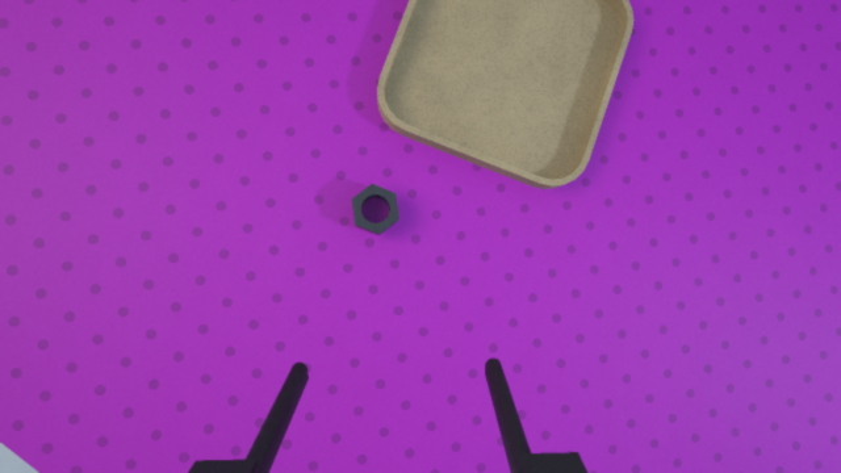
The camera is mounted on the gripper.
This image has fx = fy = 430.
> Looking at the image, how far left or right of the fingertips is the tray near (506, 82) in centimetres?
9.2 cm right
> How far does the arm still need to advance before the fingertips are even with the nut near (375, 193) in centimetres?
22.5 cm
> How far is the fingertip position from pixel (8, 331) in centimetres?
38.1 cm
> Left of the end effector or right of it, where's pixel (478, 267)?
right
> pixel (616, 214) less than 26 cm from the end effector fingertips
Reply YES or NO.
NO
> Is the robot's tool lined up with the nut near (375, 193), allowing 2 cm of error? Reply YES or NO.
NO
